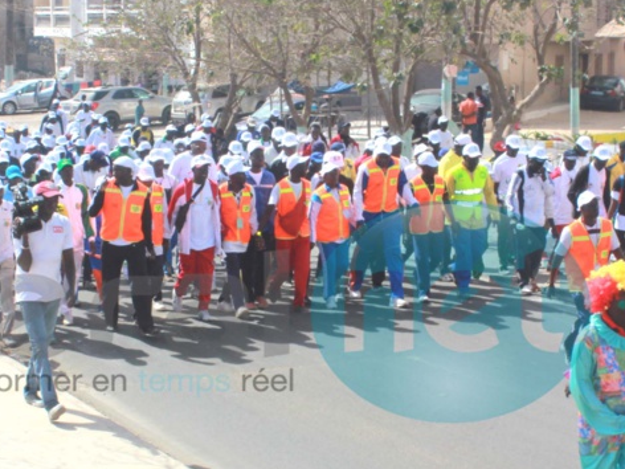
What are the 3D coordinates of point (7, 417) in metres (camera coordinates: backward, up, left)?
(-9.56, -1.44, 2.39)

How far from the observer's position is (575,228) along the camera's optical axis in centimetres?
1067

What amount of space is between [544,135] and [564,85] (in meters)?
21.4

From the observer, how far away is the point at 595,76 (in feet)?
149

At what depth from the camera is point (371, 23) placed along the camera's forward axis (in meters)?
19.9

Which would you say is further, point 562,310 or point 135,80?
point 135,80

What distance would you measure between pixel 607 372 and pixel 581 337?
23 cm

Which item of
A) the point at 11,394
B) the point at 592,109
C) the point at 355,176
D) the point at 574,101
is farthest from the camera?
the point at 592,109

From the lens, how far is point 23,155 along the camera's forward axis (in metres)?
16.9

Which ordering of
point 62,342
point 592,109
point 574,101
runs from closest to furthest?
point 62,342
point 574,101
point 592,109

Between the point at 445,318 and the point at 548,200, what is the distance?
8.09ft

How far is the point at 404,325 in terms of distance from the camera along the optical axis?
12914mm

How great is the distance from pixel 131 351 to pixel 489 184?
5136 millimetres

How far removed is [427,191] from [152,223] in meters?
3.53

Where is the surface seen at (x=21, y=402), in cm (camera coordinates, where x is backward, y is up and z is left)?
(-1010, -139, 241)

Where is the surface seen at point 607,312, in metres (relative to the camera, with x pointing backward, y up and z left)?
(-6.47, -0.41, -1.54)

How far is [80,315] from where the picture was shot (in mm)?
13625

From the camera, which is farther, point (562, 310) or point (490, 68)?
point (490, 68)

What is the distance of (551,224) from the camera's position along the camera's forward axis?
14853 millimetres

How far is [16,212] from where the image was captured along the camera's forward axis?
10126 mm

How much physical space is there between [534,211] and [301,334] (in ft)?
12.0

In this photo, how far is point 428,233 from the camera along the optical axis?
14.4 meters

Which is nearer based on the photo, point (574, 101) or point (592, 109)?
point (574, 101)
